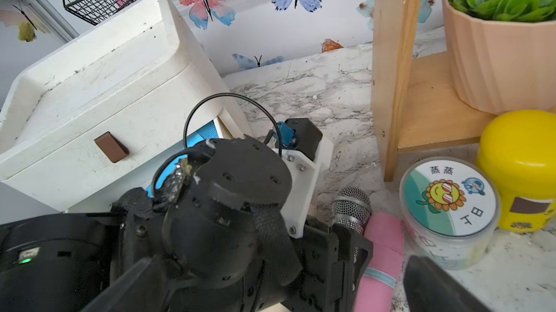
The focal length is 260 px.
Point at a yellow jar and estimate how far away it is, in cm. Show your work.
Position in the image: (535, 148)
Edge pixels: (517, 111), (555, 214)
Size in the image = √((555 − 517)² + (214 − 111)²) = 110 px
Physical size ≈ 9.7 cm
Distance = focal length × physical size ÷ size in the image = 260 × 9.7 ÷ 110 = 22.9 cm
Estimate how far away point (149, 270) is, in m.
0.089
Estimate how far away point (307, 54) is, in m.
0.687
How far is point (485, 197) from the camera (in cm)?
24.4
